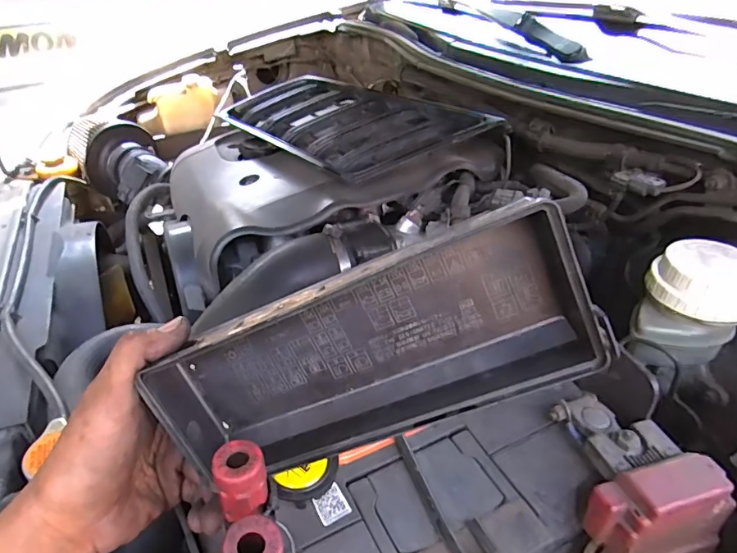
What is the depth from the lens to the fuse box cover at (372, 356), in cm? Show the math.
Edges: (159, 422), (582, 272)
Actual size across the view ~ 24.5 cm
Size in pixels = sqrt((582 - 159)**2 + (422 - 272)**2) = 449 px
Focal length ~ 480 px
Distance from the camera = focal length * actual size / size in pixels = 480 * 24.5 / 449 = 26.2 cm
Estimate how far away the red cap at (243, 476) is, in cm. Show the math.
Edges: (237, 440), (237, 521)
Actual size across the view ~ 3.6 cm
Size in pixels = 521 - 440 = 81 px
Distance from the camera = focal length * actual size / size in pixels = 480 * 3.6 / 81 = 21.3 cm
